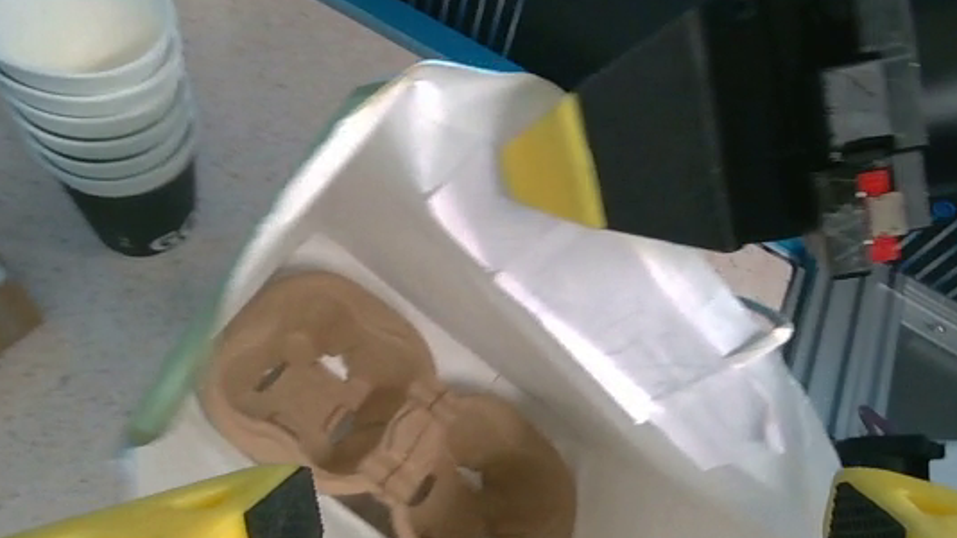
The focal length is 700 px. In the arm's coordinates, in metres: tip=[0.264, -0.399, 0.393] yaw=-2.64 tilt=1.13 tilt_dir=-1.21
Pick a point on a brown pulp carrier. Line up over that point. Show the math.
Brown pulp carrier: pixel (405, 461)
Where the gripper would land: below the picture
Offset right in the picture ≈ -0.005 m
Offset up in the picture ≈ 0.095 m
Picture right, in the arm's axes = (cos(yaw), sin(yaw)) = (cos(-2.64), sin(-2.64)) = (-0.877, -0.481)
Picture up, in the arm's axes = (-sin(yaw), cos(yaw)) = (0.481, -0.877)
Move = offset right × picture right + offset up × picture up = -0.005 × (-0.877, -0.481) + 0.095 × (0.481, -0.877) = (0.050, -0.081) m
New position = tip + move = (0.264, -0.399) + (0.050, -0.081) = (0.314, -0.480) m
Distance to move = √(0.050² + (-0.081)²) = 0.095 m
Lined up before the move (within 0.02 m)? 0.095 ≥ 0.02, so no
